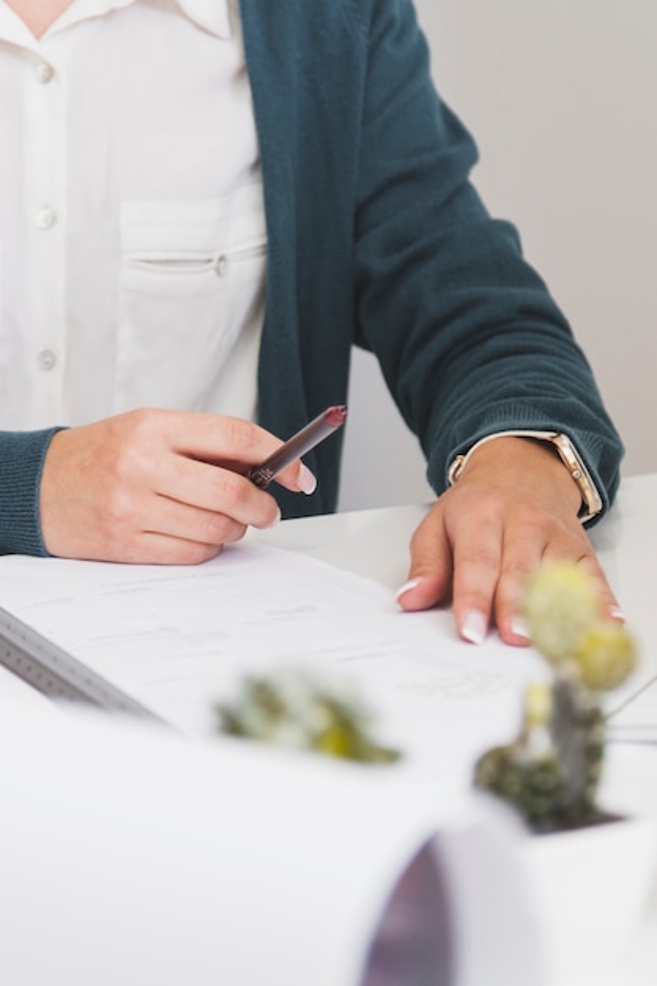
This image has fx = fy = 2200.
(1) Quick check: how far is the point at x=125, y=750 from the pen @ x=298, y=444?
a) 2.3 feet
b) 1.4 feet
c) 0.9 feet
d) 3.6 feet
Solution: b
(2) How far away does the pen sit from the point where this was shot?
a) 11.6 feet
b) 6.4 feet
c) 3.5 feet
d) 1.9 feet
Solution: c
(3) So how far away from us is the gold wristwatch in this picture?
a) 3.9 feet
b) 1.8 feet
Solution: a
(4) Of the point at x=125, y=750 and the point at x=14, y=252, which is a longer way from the camera?
a) the point at x=125, y=750
b) the point at x=14, y=252
Solution: b
